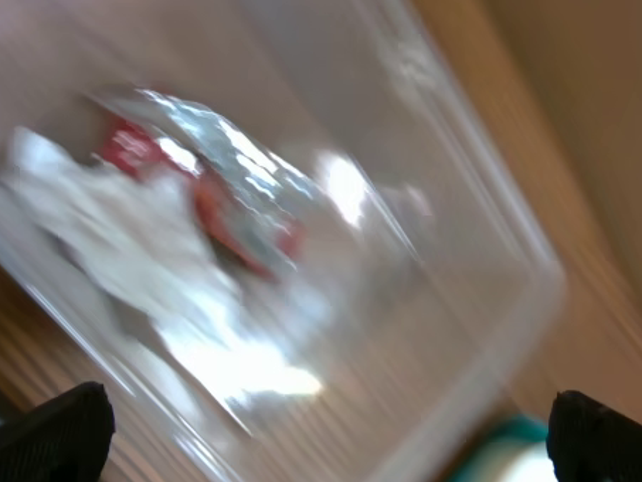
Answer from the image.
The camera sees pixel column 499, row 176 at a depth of 0.352 metres.
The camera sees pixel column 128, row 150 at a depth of 0.241 metres.
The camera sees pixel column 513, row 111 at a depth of 0.361 metres.
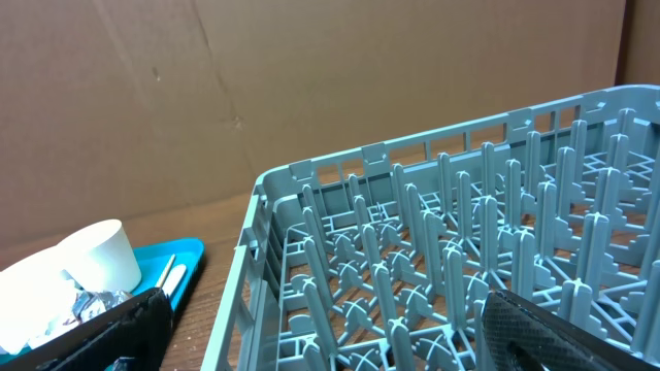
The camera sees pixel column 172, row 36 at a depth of 0.525 metres.
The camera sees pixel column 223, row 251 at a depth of 0.476 metres.
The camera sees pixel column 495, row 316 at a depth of 0.090 metres.
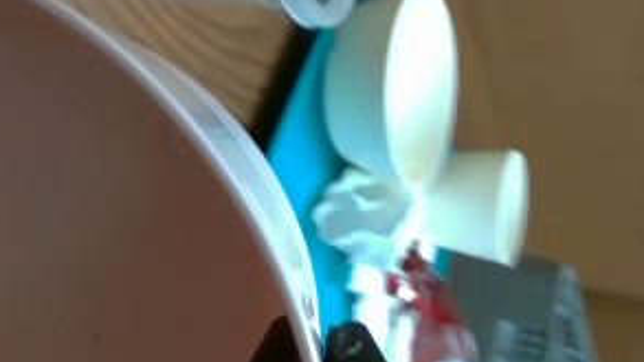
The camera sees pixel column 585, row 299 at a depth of 1.252 metres.
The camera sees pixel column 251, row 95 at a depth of 0.343 metres.
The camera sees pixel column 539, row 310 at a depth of 0.668 metres.
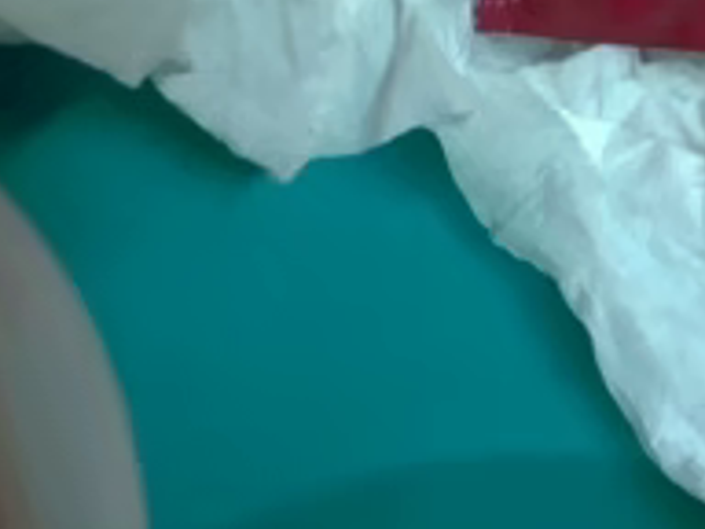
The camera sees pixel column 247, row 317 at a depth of 0.171 metres.
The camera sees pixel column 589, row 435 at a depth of 0.187 metres.
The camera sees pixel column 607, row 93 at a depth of 0.166 metres.
